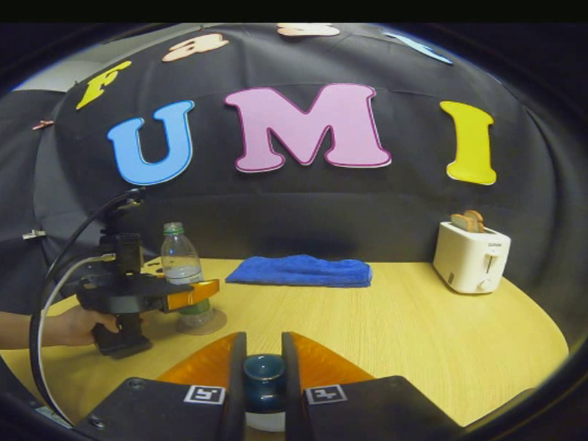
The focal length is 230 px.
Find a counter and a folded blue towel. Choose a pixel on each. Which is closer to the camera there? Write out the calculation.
Counter: at (415, 333), depth ≈ 31.5 cm
Folded blue towel: at (300, 272), depth ≈ 58.1 cm
Depths: 31.5 < 58.1
Answer: counter
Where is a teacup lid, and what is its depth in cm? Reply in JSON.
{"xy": [264, 373], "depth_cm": 9.6}
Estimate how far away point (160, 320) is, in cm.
45.1
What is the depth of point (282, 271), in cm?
60.9
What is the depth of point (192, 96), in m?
0.52
